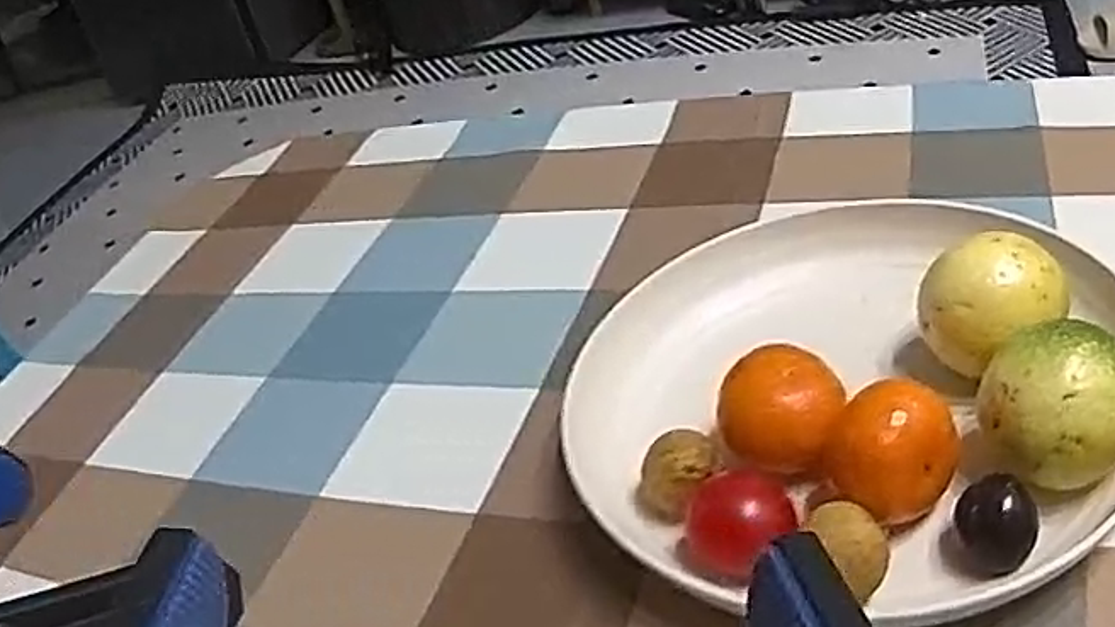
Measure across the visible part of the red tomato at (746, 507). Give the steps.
True size ≈ 3.1 cm
Edges: (694, 557), (777, 479)
Size in pixels = √((777 − 694)² + (557 − 479)²) = 114 px
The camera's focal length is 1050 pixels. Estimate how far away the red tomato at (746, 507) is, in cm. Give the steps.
Depth = focal length × true size ÷ size in pixels = 1050 × 3.1 ÷ 114 = 28.6 cm
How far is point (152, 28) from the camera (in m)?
2.274
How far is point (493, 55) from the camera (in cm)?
197.9
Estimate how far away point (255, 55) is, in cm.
221.7
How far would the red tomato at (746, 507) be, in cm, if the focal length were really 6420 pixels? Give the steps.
Depth = focal length × true size ÷ size in pixels = 6420 × 3.1 ÷ 114 = 174.6 cm
